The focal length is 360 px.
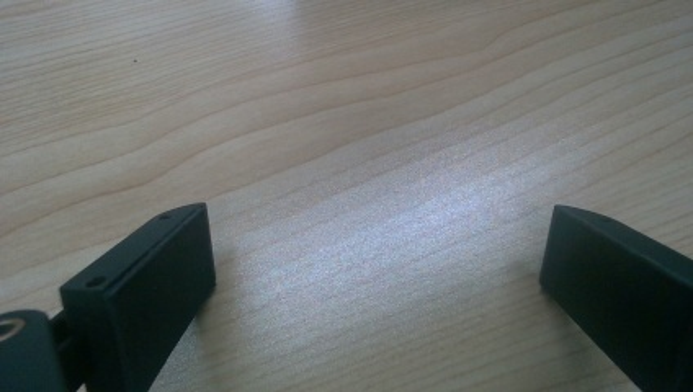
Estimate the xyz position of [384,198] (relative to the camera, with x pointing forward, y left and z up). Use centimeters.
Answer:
(11.2, -1.2, -0.1)

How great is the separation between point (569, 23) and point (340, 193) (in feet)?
0.411

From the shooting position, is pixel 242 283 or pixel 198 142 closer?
pixel 242 283

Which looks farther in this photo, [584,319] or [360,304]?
[360,304]

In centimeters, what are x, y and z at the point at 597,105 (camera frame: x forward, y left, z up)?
(12.9, -9.2, 3.3)

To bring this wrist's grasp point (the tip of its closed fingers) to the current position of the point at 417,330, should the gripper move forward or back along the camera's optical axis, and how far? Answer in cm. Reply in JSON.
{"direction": "back", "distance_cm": 1.9}

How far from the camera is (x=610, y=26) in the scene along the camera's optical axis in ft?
0.484

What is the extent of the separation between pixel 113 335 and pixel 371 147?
88 millimetres

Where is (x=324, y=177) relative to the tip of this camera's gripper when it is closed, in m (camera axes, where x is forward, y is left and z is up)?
(0.001, 0.017, 0.014)

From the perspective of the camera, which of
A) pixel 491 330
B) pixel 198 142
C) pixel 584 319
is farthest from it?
pixel 198 142

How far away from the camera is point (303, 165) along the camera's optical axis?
0.117 metres

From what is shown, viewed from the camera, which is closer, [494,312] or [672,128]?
[494,312]

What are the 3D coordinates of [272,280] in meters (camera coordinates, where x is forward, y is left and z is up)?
(0.101, 0.021, -0.024)

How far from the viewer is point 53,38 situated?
144 millimetres

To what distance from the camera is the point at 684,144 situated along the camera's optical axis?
121 millimetres

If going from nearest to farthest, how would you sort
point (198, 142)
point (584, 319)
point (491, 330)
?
point (584, 319) → point (491, 330) → point (198, 142)

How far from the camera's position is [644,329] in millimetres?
59

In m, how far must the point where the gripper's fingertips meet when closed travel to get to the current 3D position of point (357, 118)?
0.037

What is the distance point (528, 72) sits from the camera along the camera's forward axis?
136mm

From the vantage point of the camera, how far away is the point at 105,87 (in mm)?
132

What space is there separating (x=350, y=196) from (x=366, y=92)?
0.142 feet

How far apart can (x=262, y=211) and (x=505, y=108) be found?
9.3cm

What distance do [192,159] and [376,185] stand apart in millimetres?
62

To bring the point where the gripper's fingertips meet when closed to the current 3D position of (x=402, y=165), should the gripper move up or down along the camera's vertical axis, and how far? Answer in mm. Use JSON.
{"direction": "up", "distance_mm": 17}

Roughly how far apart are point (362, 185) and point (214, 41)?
88 mm

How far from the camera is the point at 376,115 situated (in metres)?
0.126

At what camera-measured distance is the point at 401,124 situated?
0.408ft
